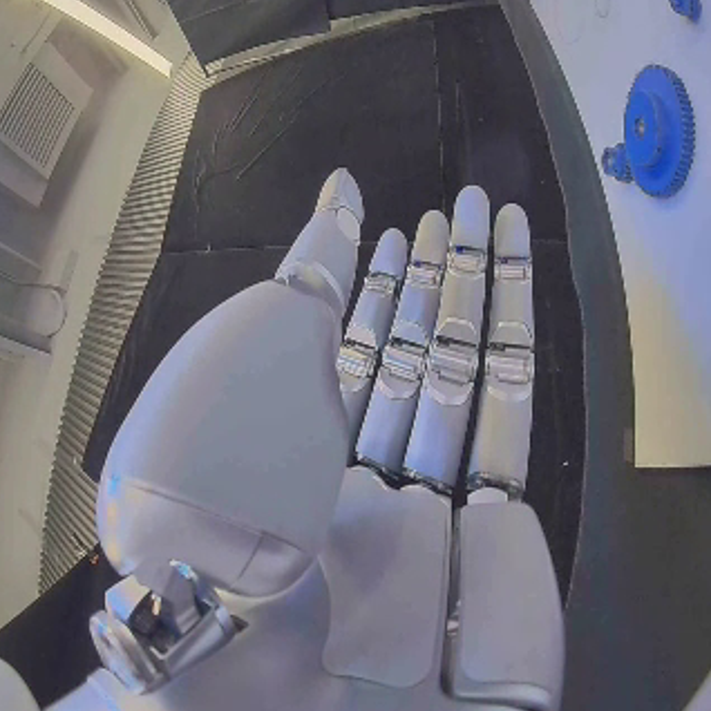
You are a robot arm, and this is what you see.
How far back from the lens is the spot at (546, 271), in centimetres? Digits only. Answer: 63.0
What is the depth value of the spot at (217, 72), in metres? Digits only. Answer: 1.171
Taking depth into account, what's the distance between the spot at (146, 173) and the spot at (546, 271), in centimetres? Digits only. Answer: 178.8
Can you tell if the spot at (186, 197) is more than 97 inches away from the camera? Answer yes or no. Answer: No
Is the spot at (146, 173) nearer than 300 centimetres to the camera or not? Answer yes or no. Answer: Yes
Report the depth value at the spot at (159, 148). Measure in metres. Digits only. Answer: 1.227
